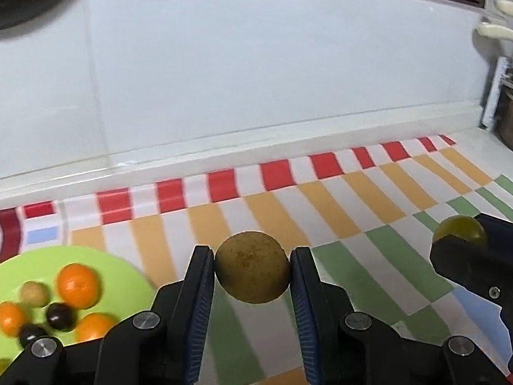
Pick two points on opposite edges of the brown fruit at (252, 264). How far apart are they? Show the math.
True size ≈ 2.6 cm
Opposite edges: (252, 231), (252, 303)
Size in pixels = 303 - 231 = 72 px
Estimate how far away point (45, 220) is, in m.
0.353
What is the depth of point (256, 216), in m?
0.390
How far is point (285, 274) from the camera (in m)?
0.117
